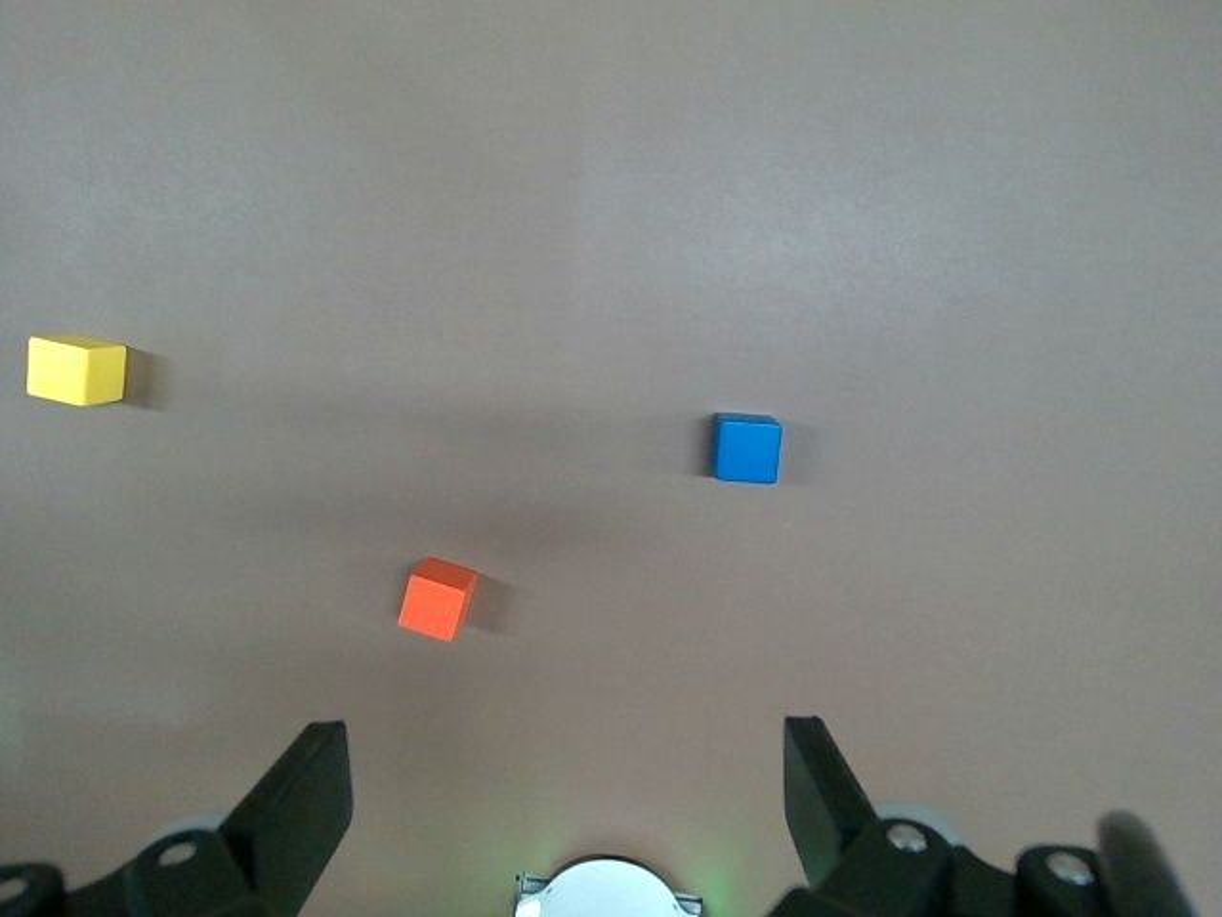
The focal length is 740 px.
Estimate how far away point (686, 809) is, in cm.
71.5
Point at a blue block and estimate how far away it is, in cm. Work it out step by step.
Position in the image: (745, 438)
Opposite edges: (745, 482), (749, 416)
Span in pixels = sqrt((749 - 745)^2 + (482 - 416)^2) = 66 px
Physical span: about 5.4 cm
Depth = focal length * physical span / span in pixels = 740 * 5.4 / 66 = 60.5 cm
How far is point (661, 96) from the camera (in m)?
0.587
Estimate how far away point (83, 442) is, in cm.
67.2
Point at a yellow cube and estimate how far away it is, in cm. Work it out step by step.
Position in the image: (73, 371)
Opposite edges: (76, 337), (76, 405)
Span in pixels = 405 - 337 = 68 px
Physical span: about 5.9 cm
Depth = focal length * physical span / span in pixels = 740 * 5.9 / 68 = 64.2 cm
